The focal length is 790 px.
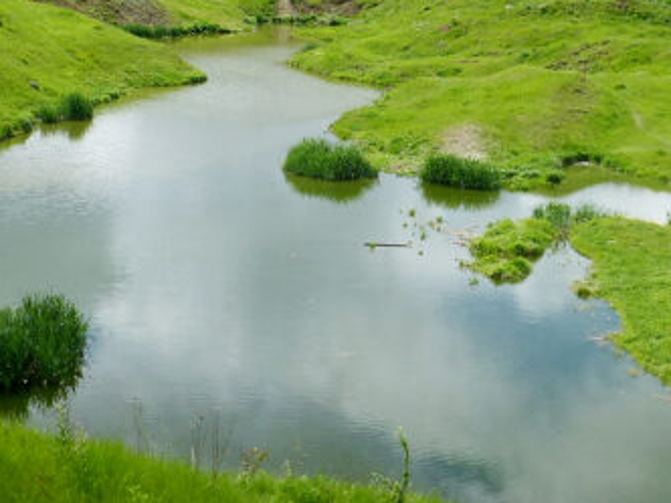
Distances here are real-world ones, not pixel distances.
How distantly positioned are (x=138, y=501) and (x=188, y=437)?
13.5 m

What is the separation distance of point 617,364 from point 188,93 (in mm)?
57048

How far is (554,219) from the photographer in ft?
132

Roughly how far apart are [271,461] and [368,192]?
1058 inches

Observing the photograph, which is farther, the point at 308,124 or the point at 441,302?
the point at 308,124

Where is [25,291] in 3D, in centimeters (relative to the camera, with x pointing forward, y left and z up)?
(3086, 1160, -146)

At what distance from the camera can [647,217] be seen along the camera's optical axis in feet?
137

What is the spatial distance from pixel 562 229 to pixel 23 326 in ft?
85.5

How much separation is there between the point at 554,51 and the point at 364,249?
1842 inches

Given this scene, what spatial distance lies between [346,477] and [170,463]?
9635 mm

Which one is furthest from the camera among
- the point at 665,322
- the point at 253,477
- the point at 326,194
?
the point at 326,194

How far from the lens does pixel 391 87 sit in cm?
7680

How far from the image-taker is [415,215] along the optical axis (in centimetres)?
4204

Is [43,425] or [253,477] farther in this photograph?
[43,425]

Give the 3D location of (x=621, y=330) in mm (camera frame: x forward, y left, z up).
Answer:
(28723, -10603, -2911)

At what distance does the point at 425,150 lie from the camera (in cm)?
5305

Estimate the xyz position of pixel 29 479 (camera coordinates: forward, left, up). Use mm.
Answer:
(8628, 3147, -2345)

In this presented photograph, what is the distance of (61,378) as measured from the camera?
2451cm

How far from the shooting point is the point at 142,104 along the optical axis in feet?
230

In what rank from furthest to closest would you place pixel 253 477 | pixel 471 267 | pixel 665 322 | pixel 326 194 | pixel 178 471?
pixel 326 194 > pixel 471 267 > pixel 665 322 > pixel 253 477 > pixel 178 471

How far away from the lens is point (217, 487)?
33.2ft

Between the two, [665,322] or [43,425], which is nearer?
[43,425]

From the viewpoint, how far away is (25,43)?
234 ft
